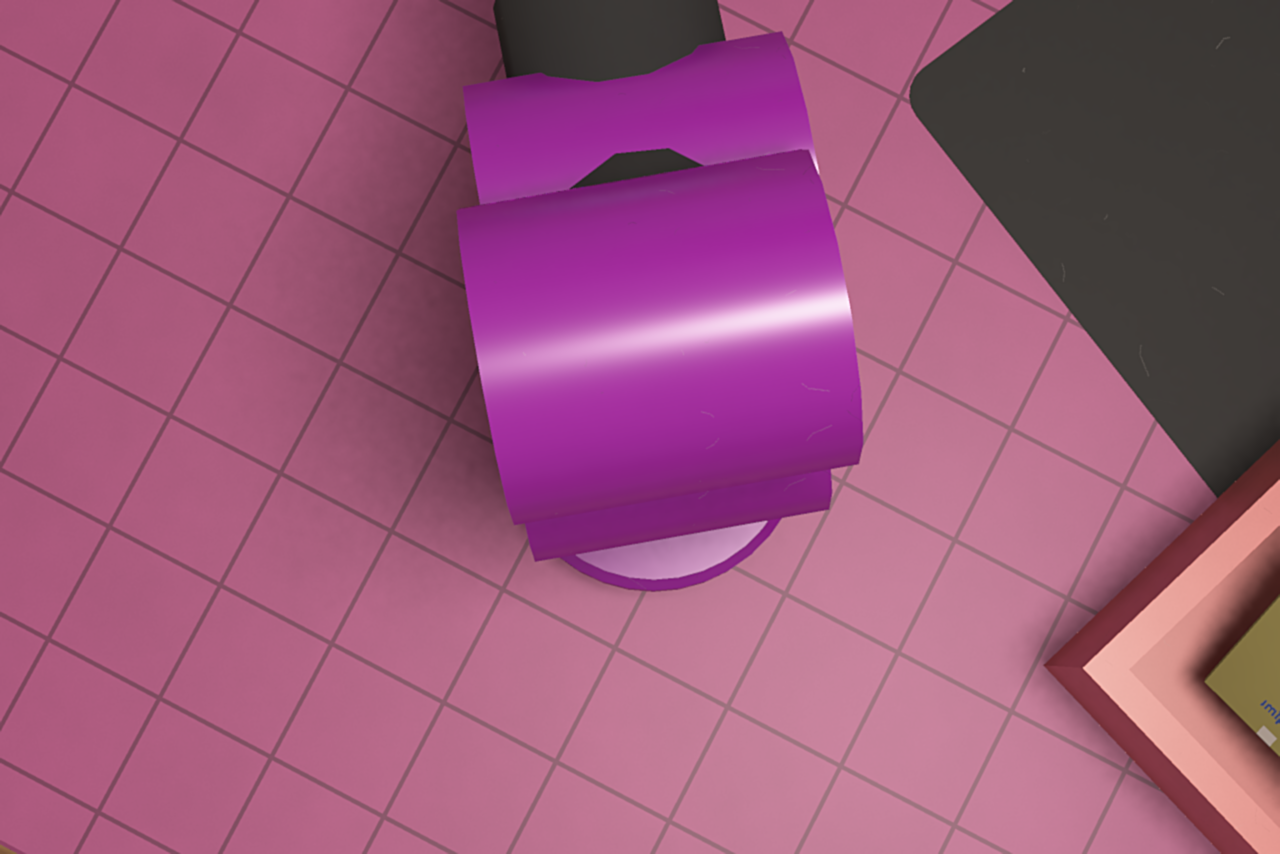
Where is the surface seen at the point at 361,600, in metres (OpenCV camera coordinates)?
(-0.109, 0.068, 0.846)

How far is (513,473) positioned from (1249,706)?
371 millimetres

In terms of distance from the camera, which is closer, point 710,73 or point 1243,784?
point 710,73

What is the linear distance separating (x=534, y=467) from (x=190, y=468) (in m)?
0.334

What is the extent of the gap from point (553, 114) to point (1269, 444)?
378 mm

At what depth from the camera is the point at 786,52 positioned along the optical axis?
61.6 cm

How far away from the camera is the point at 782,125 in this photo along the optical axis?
60.2cm

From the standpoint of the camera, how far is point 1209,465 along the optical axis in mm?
851

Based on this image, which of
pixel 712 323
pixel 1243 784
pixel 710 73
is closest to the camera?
pixel 712 323

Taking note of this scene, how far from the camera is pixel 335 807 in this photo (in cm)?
83.8

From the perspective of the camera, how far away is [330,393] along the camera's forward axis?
854 millimetres

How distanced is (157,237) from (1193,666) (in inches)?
17.37

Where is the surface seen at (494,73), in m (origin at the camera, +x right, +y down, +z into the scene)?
(-0.058, -0.142, 0.866)

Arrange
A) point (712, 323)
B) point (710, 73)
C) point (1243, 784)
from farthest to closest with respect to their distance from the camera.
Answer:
point (1243, 784) → point (710, 73) → point (712, 323)

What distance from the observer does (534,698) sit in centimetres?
84.2

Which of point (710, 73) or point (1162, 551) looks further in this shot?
point (1162, 551)

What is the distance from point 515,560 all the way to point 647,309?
1.051 ft

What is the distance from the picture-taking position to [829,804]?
33.02 inches

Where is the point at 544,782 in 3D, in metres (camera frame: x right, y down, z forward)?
(-0.037, 0.138, 0.839)

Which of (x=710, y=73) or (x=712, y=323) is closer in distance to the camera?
(x=712, y=323)

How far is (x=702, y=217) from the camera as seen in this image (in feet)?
1.806

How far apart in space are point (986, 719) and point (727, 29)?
11.52 inches

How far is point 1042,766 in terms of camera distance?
33.08 inches
